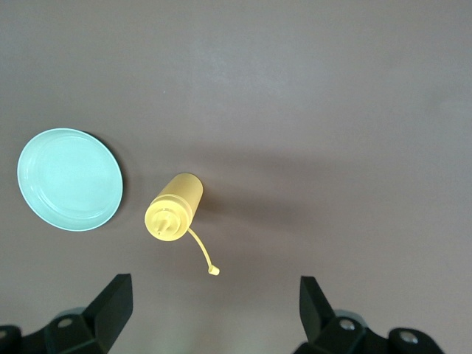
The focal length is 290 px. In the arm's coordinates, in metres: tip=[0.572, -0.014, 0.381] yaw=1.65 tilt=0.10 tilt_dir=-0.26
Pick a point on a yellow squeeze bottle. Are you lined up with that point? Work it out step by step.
Yellow squeeze bottle: at (169, 215)
Going straight down, the gripper lands at: (236, 166)
Offset right in the picture ≈ -0.085 m
Offset up in the picture ≈ -0.035 m
Picture right, in the arm's axes = (cos(yaw), sin(yaw)) = (cos(1.65), sin(1.65)) = (-0.079, 0.997)
Picture up, in the arm's axes = (-sin(yaw), cos(yaw)) = (-0.997, -0.079)
Move = offset right · picture right + offset up · picture up = -0.085 · (-0.079, 0.997) + (-0.035) · (-0.997, -0.079) = (0.042, -0.082) m
New position = tip + move = (0.572, -0.014) + (0.042, -0.082) = (0.614, -0.096) m
Distance to move = √(0.042² + (-0.082)²) = 0.092 m
Lined up (within 0.02 m)? 0.092 ≥ 0.02, so no
